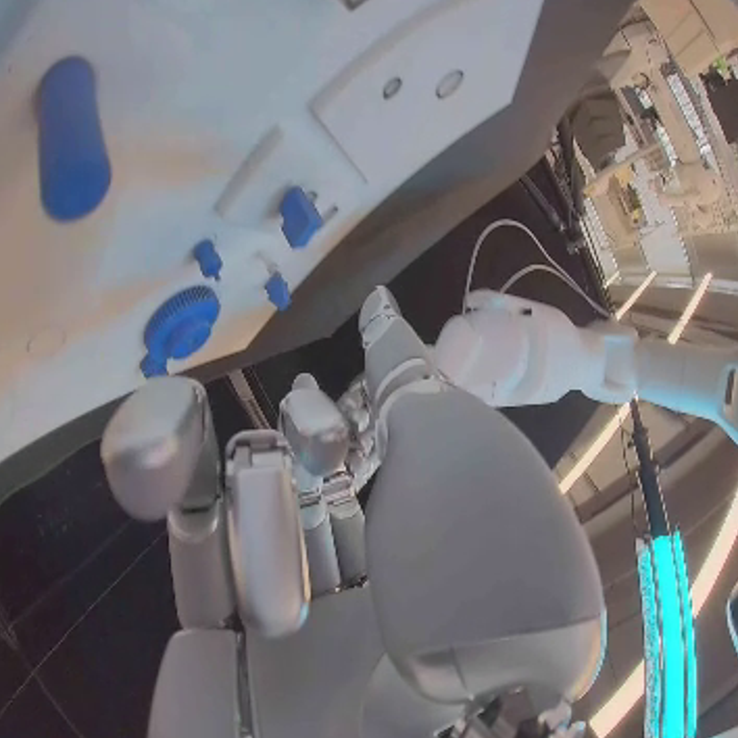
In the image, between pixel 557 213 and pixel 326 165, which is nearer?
pixel 326 165

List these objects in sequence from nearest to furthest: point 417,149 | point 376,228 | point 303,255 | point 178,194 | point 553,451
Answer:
point 178,194 < point 417,149 < point 303,255 < point 376,228 < point 553,451

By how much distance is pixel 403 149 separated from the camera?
202 millimetres

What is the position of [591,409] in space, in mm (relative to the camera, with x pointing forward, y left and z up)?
(1280, -1254, -147)

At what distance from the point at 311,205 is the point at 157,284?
100mm

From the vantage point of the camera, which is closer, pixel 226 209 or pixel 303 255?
pixel 226 209

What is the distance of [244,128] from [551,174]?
799 millimetres

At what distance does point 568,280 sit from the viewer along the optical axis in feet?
2.043

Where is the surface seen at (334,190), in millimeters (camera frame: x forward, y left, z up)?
(195, 26, 105)

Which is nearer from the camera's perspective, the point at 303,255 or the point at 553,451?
the point at 303,255

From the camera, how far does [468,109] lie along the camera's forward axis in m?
0.191

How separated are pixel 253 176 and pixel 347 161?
0.072 meters

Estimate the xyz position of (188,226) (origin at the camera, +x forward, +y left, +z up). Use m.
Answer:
(0.130, 0.097, 0.064)

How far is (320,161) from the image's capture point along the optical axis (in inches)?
6.24

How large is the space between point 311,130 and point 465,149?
0.698 feet

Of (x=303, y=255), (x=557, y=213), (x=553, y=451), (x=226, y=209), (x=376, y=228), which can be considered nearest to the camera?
(x=226, y=209)

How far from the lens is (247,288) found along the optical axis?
0.787 ft

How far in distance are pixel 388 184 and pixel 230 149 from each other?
16.8 cm

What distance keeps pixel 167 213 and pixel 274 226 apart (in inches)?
3.03

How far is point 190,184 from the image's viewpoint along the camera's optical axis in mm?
110

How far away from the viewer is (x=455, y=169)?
31.0 cm

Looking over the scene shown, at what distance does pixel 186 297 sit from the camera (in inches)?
6.66

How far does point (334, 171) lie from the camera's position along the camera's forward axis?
0.177m
